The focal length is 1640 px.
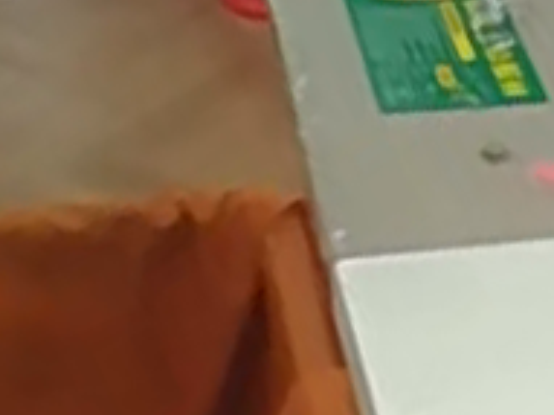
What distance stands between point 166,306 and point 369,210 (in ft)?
1.911

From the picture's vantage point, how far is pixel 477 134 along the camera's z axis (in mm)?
619

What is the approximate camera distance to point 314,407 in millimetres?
983

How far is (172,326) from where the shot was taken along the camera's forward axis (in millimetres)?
1166

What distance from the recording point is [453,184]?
1.919 feet

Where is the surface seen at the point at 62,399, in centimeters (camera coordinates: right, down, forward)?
(-15.4, 13.9, 121.2)

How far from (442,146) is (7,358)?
0.638 meters

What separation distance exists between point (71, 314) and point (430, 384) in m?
0.698

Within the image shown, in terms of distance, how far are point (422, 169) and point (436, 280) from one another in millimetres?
88

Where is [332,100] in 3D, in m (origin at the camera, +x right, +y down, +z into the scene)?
(0.021, -0.041, 0.629)

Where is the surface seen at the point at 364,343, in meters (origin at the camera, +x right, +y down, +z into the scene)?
(0.026, 0.041, 0.490)

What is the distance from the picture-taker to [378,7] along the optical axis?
2.275ft

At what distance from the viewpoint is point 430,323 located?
1.637ft

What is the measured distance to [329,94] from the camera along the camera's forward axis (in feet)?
2.071

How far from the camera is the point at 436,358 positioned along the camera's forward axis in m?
0.488

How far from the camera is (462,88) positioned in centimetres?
64.6
